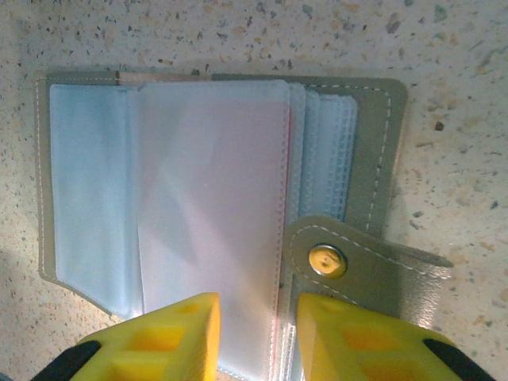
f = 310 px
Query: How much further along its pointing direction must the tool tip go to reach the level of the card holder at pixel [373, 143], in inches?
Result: Roughly 0.4 inches.
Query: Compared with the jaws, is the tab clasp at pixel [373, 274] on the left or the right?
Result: Right.
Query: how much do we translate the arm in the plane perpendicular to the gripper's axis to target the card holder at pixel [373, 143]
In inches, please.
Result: 1.2 inches right, 1.9 inches up.
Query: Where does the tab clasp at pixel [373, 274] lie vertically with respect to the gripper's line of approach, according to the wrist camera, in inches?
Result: 0.5 inches up.
